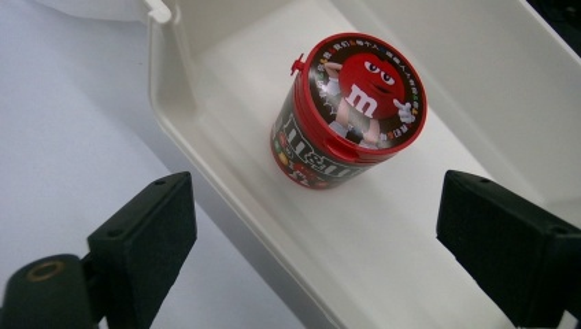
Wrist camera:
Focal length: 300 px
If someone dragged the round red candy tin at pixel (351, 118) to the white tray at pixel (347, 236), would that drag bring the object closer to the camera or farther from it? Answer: Farther.
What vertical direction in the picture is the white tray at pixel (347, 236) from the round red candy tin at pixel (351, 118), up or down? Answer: Down.
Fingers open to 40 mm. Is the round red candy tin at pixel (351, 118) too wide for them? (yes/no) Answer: Yes.
